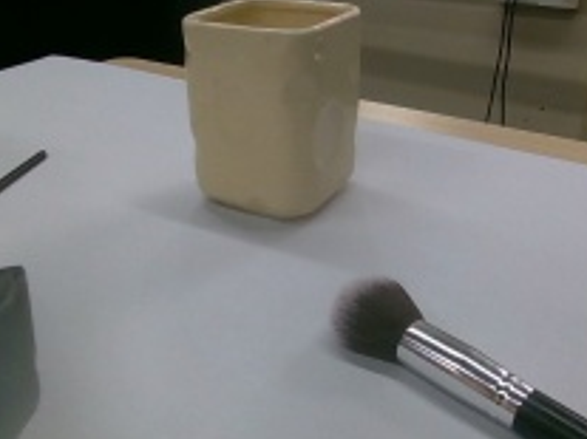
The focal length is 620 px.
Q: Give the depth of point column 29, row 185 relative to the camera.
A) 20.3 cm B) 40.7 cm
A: B
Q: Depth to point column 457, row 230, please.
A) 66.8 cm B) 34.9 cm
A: B
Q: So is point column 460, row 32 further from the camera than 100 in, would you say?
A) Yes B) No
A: B
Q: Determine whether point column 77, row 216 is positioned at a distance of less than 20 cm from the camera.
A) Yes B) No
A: B
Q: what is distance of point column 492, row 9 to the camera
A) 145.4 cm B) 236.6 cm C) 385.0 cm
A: A
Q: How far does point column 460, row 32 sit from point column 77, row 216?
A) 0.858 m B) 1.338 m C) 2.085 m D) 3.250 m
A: B
